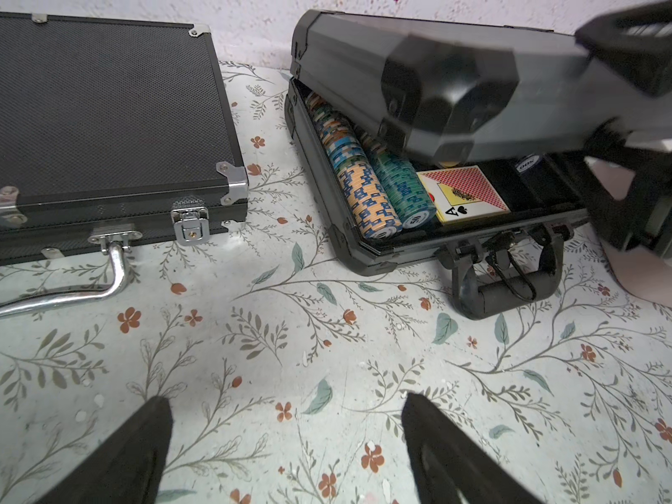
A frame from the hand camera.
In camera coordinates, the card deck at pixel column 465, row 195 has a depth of 30.6 cm.
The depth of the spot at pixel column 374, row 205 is 24.2 cm.
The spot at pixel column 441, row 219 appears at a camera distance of 28.2 cm.
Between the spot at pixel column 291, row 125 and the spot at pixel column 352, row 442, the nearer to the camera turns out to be the spot at pixel column 352, row 442.
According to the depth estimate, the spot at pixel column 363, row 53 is 19.3 cm from the camera.
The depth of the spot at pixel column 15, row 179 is 14.7 cm.
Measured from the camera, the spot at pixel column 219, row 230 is 22.8 cm away.
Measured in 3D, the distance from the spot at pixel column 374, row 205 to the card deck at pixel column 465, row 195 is 11.7 cm.
